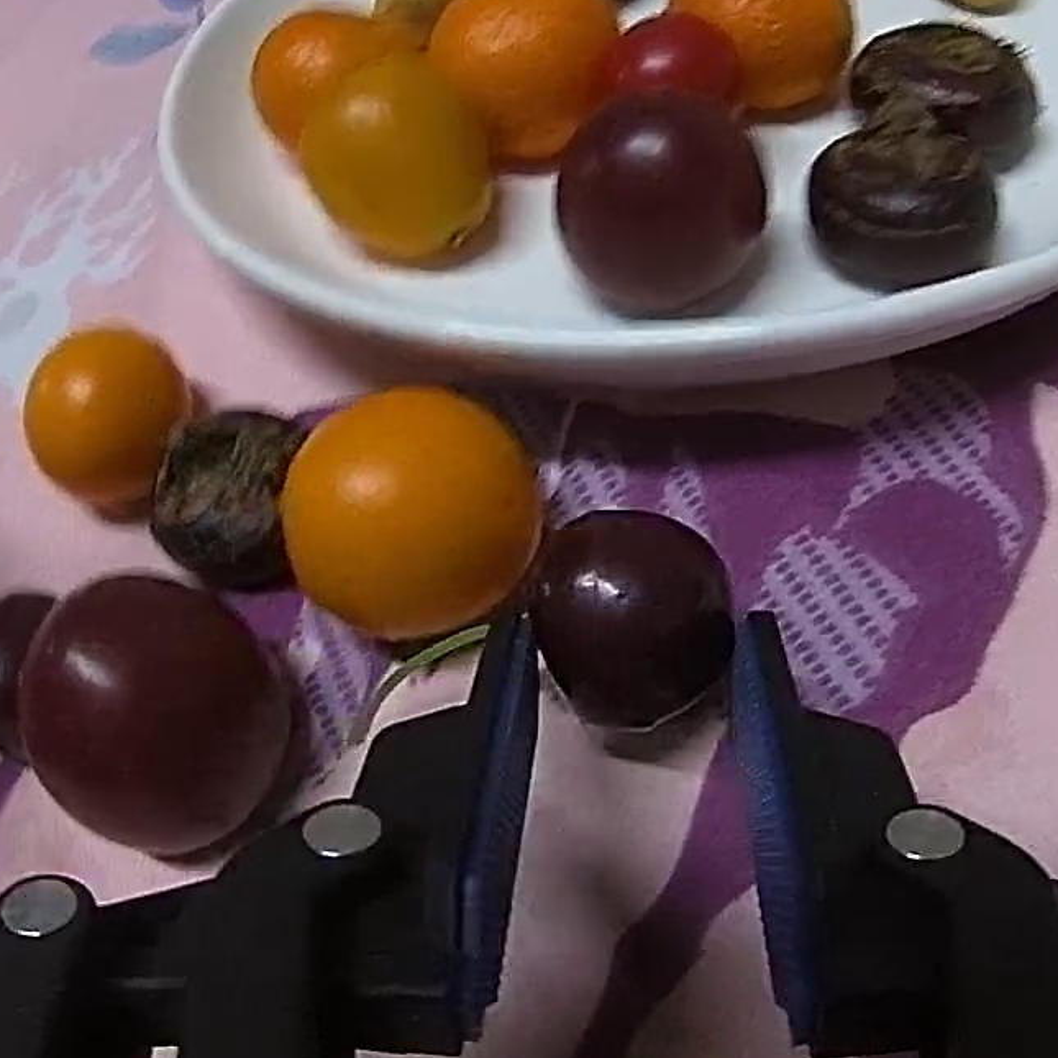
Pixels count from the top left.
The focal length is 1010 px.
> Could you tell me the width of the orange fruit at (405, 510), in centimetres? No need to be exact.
4 centimetres
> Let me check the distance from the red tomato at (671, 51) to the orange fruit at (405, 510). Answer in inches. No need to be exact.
4 inches
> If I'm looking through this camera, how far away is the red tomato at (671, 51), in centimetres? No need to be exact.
19 centimetres
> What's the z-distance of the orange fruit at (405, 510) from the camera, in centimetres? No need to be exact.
13 centimetres
